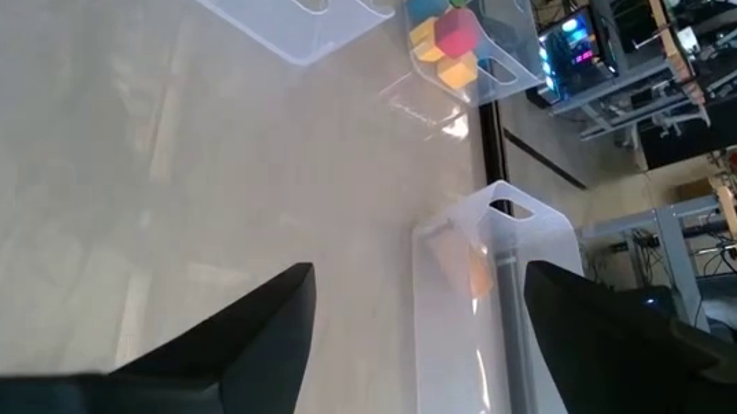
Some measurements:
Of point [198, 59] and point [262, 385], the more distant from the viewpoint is point [198, 59].
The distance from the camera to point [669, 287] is 2553 mm.
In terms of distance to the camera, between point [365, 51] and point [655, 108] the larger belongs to point [655, 108].
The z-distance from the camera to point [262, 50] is 316 mm.
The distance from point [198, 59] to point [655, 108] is 3686 mm.
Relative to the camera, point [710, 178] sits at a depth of 4562 mm.
